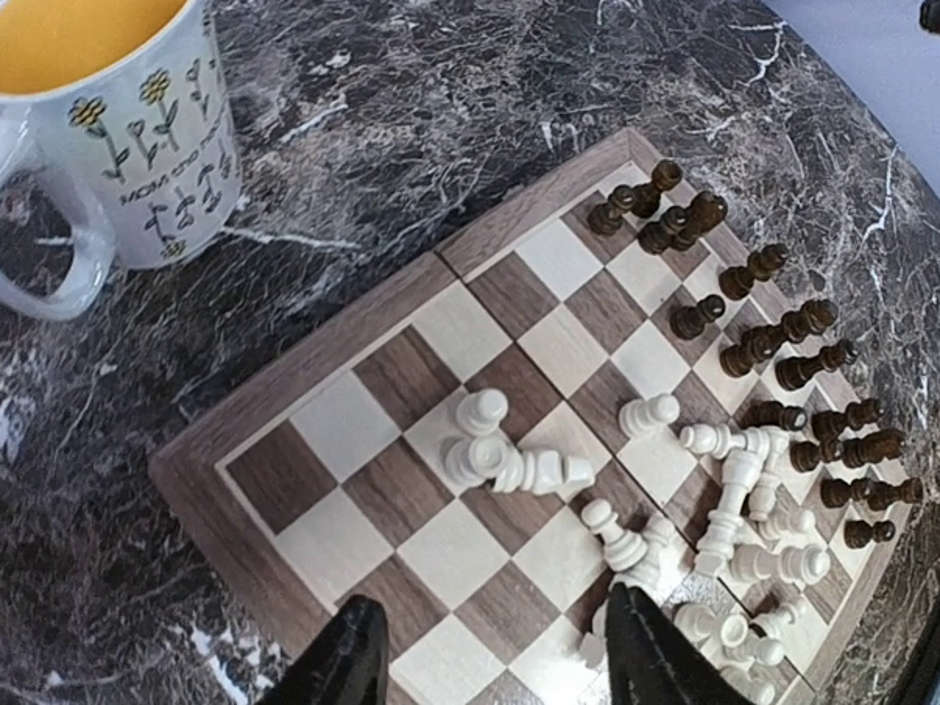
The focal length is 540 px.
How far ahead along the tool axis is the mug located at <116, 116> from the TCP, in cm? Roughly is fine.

8

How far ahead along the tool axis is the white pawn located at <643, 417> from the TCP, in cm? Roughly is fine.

11

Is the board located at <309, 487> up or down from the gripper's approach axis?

down

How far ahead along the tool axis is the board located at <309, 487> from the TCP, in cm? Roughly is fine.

8

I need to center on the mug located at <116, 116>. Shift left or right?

left

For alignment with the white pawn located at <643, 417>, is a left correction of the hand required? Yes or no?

no

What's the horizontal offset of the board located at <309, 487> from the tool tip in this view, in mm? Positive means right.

-65

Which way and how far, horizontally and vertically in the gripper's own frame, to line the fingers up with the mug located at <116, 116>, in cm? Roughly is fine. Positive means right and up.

(-11, 10)

